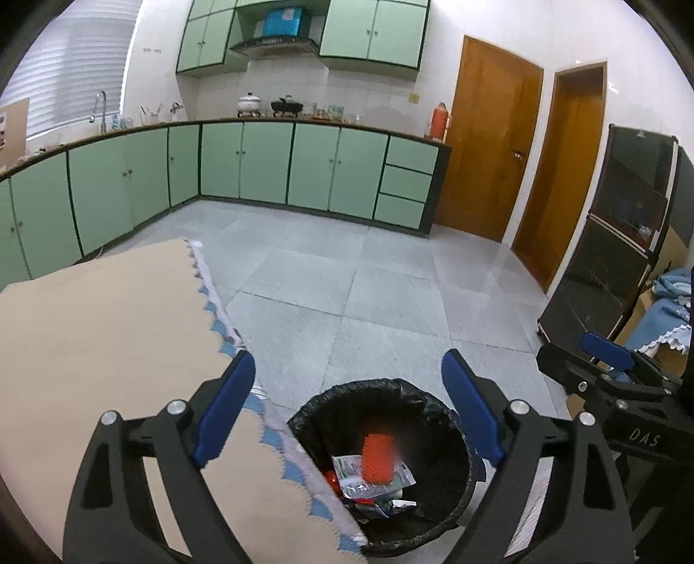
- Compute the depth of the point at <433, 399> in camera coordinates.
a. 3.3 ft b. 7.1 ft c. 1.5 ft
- c
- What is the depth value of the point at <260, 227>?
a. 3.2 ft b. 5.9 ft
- b
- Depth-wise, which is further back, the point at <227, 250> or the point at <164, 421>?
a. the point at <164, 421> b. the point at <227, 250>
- b
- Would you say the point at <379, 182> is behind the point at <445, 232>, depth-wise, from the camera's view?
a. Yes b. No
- b
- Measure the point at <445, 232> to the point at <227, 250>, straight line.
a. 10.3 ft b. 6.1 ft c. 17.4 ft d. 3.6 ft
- b
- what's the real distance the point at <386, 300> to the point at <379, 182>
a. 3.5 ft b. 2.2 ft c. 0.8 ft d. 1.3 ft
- a
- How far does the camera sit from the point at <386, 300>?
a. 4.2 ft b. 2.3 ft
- a
